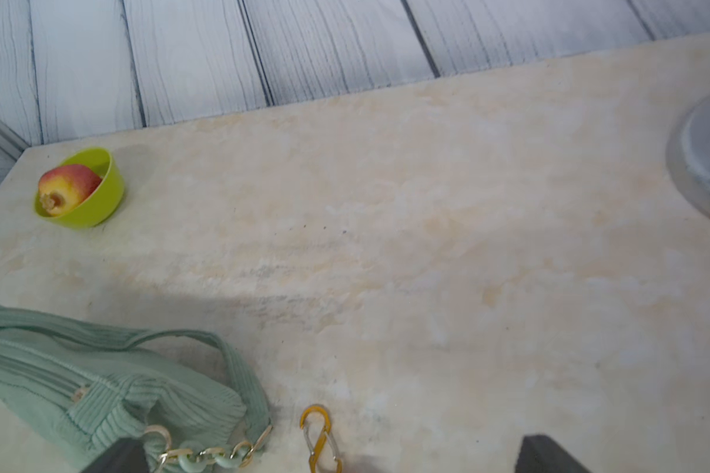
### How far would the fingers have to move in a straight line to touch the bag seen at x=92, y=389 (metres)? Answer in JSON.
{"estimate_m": 0.19}

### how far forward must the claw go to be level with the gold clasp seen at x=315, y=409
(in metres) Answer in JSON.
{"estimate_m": 0.15}

